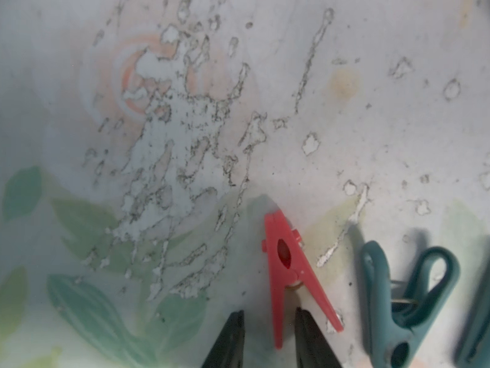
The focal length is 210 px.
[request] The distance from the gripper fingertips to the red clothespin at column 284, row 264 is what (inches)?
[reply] ~1.0in
